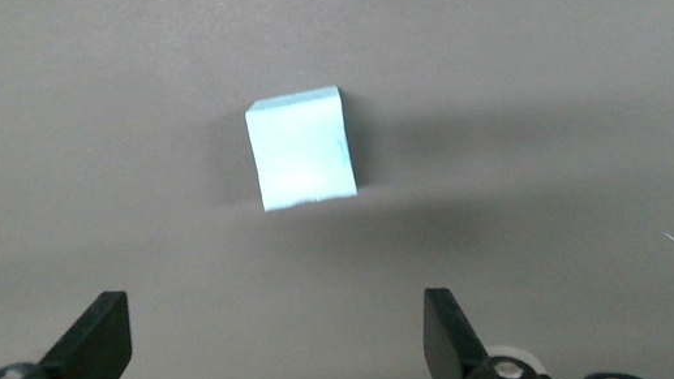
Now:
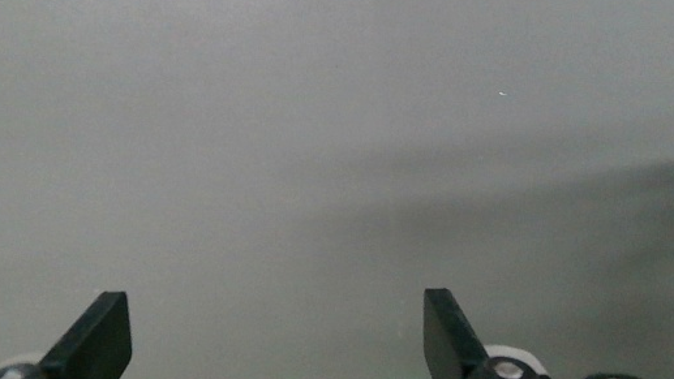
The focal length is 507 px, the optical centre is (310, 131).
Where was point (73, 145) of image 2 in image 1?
[4, 302]
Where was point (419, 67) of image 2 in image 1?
[543, 197]
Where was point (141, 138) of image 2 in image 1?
hidden
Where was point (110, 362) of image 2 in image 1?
on the gripper
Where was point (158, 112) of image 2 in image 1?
[133, 258]
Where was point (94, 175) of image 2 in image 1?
[35, 346]
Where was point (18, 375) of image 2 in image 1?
on the gripper
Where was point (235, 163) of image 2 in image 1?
[250, 335]
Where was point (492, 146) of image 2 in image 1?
[653, 318]
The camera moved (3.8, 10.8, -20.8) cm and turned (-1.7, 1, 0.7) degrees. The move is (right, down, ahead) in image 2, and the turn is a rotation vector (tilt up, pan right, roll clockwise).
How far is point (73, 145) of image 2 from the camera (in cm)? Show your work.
Same point in image 1: (4, 302)
Lens distortion: small
Without the rotation = (4, 302) rotated by (1.7, -1, -0.7) degrees = (-3, 291)
Disparity in y = 291 - 145 = 146 px
Pixels from centre = 291 - 131 = 160 px
Depth = (focal length * move down - pixels from centre * move ahead) / disparity = (507 * 10.8 - 160 * (-20.8)) / 146 = (5475.6 - (-3328)) / 146 = 8803.6 / 146 = 60.3 cm
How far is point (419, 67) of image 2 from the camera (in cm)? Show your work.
Same point in image 1: (543, 197)
Lens distortion: small
Without the rotation = (543, 197) rotated by (1.7, -1, -0.7) degrees = (532, 179)
Disparity in x = 532 - 419 = 113 px
Pixels from centre = 532 - 310 = 222 px
Depth = (focal length * move right - pixels from centre * move ahead) / disparity = (507 * 3.8 - 222 * (-20.8)) / 113 = (1926.6 - (-4617.6)) / 113 = 6544.2 / 113 = 57.9 cm
